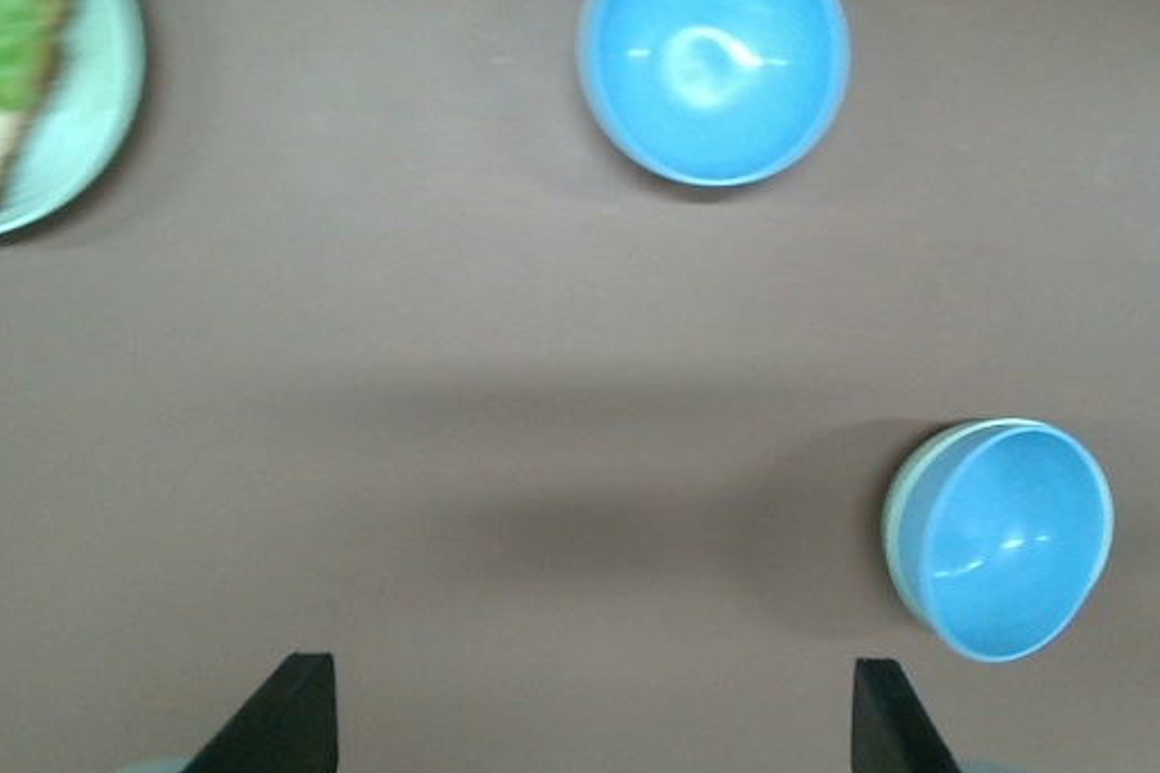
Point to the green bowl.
(894, 518)
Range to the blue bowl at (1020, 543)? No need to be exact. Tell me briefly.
Approximately 54 cm.
